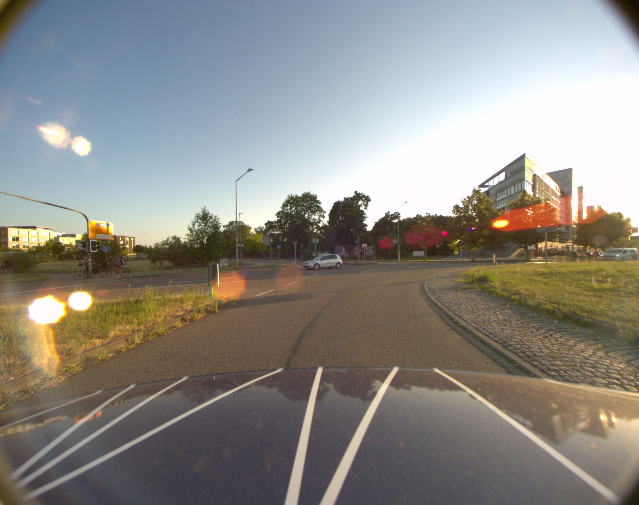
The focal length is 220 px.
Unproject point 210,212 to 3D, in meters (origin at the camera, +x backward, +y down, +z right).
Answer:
(-29.53, -5.55, -14.56)

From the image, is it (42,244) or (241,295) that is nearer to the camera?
(241,295)

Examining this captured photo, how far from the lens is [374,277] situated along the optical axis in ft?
48.1

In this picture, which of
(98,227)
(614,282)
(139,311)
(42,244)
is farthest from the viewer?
(42,244)

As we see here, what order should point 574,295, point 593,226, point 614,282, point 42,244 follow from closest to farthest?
point 574,295, point 614,282, point 593,226, point 42,244

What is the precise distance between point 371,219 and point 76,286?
51027 millimetres

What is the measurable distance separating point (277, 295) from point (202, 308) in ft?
10.5

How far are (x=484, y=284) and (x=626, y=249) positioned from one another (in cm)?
4216

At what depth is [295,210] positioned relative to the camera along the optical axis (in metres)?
63.3

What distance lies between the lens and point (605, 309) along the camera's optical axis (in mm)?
4912

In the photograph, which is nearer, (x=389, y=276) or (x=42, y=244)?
(x=389, y=276)

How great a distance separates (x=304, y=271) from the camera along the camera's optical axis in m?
20.7

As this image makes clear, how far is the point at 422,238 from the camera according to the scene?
3995 cm

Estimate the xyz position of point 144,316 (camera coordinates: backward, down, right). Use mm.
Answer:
(-5287, 1448, -4159)

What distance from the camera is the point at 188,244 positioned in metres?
28.1

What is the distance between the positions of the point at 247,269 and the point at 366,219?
1919 inches

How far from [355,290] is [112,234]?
2209 centimetres

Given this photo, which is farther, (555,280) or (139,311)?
(555,280)

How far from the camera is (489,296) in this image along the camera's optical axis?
7.21m

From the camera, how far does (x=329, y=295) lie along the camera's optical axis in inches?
349

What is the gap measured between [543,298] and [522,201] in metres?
45.8

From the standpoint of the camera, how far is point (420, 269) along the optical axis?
62.9 ft

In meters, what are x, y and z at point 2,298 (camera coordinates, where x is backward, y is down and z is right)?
(-9.93, 1.94, -14.07)
